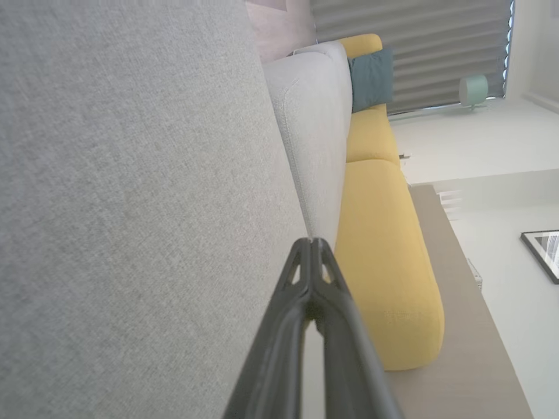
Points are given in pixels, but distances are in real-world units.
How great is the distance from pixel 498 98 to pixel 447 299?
334.6 cm

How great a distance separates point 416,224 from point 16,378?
120.0 centimetres

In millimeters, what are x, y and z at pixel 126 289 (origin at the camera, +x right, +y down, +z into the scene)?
(-78, 41, 151)

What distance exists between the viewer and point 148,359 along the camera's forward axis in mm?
158

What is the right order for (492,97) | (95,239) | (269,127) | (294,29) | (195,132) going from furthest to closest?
(492,97), (294,29), (269,127), (195,132), (95,239)

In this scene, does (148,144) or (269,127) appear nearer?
(148,144)

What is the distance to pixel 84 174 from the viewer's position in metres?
0.137

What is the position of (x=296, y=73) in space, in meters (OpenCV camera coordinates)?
(0.045, -0.361, 0.767)

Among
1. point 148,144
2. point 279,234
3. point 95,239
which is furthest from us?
point 279,234

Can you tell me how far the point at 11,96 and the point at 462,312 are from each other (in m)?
1.283

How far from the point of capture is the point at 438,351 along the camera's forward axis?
0.819 metres

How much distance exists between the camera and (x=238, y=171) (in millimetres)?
266

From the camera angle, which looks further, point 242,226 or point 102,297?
point 242,226

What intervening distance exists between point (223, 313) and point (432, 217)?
1625mm

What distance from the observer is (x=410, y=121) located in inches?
122.79

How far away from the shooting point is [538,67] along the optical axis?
2.812 meters

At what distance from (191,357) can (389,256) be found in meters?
0.857

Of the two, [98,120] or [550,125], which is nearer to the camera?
[98,120]

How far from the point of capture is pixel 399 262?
2.939 feet

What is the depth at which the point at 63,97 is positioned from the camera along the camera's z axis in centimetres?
13.2

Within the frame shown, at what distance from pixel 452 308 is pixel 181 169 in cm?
119.6

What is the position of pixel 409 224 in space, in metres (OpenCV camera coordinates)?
(0.517, 0.058, 1.083)

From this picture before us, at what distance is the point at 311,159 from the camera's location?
0.687 meters
